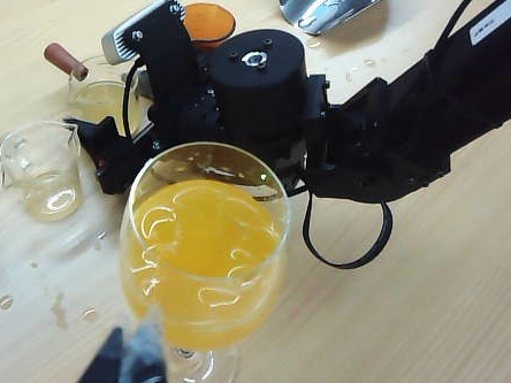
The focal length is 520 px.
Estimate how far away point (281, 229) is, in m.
0.231
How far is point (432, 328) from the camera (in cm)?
38.3
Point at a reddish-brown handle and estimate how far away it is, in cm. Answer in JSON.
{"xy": [58, 55], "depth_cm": 49.1}
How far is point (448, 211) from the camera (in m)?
0.447
